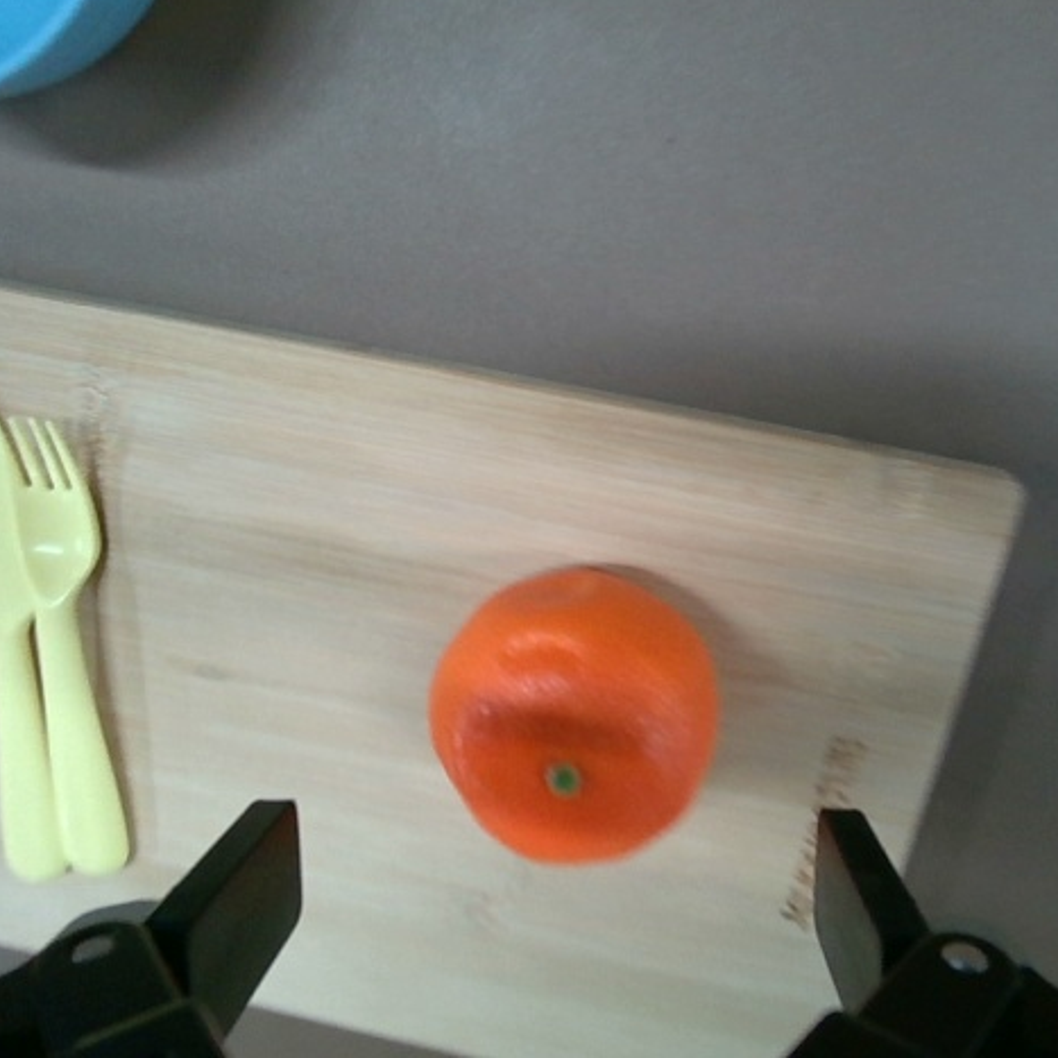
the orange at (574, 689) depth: 20.7 centimeters.
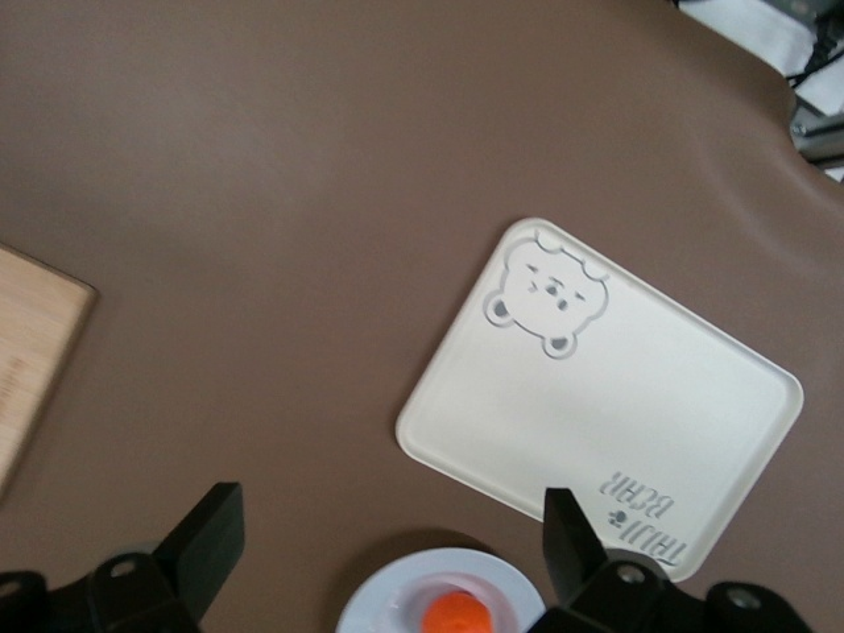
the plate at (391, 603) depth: 51.9 centimeters.
